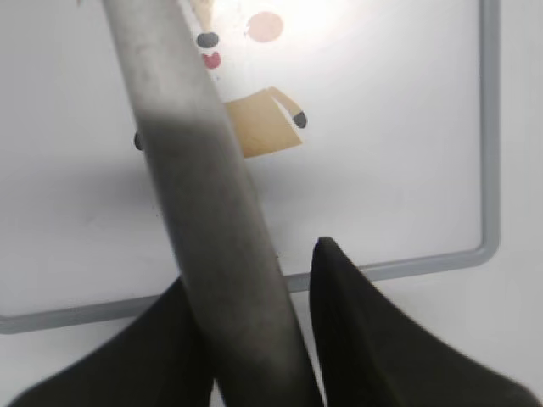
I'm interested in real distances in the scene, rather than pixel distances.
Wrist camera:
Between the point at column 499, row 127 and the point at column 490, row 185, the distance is 0.9 in.
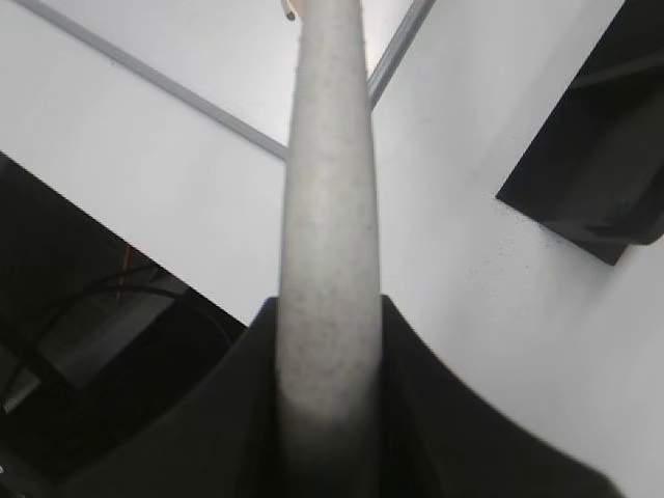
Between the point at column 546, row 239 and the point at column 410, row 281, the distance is 3.4 in.
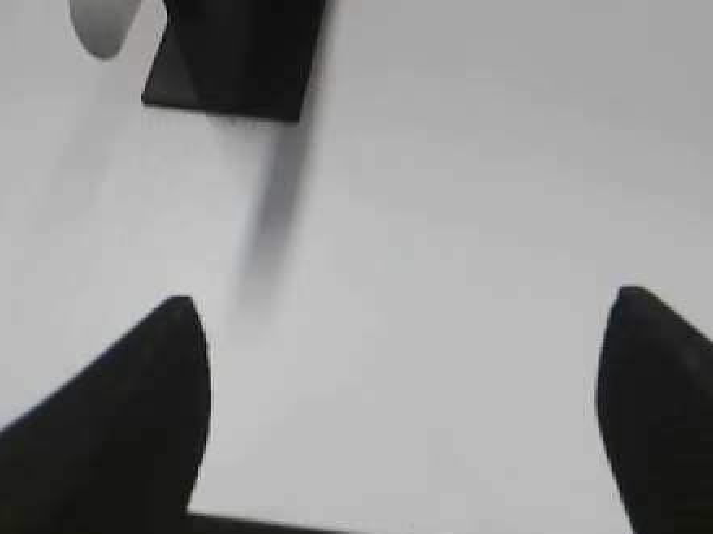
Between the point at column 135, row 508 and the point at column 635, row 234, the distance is 12.5 in.
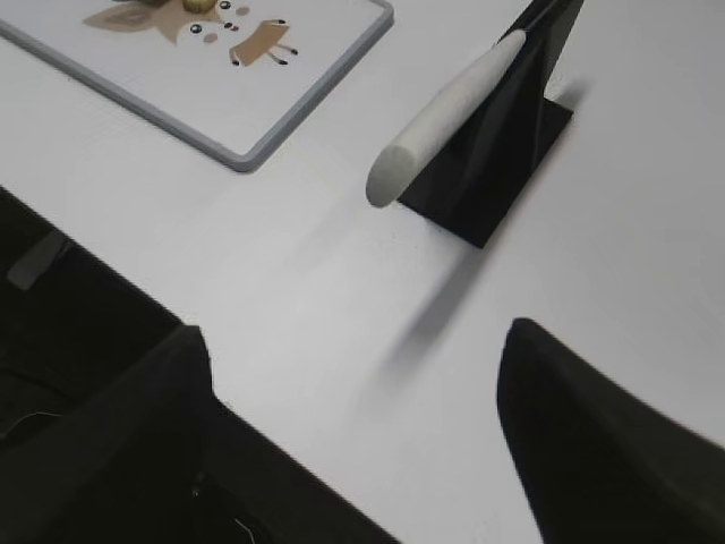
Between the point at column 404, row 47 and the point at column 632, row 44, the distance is 8.1 in.
